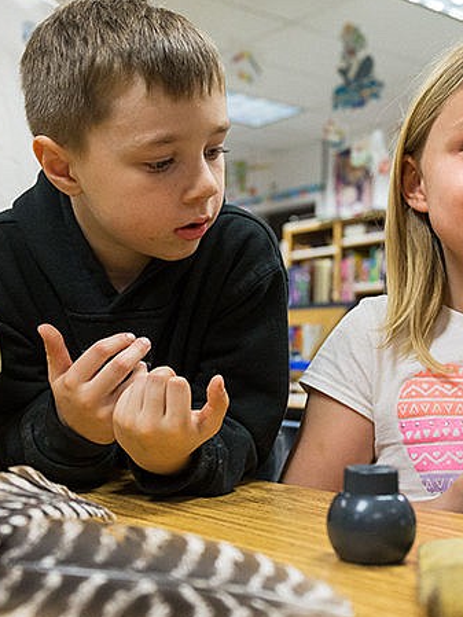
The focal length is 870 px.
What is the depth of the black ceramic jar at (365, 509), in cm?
54.0
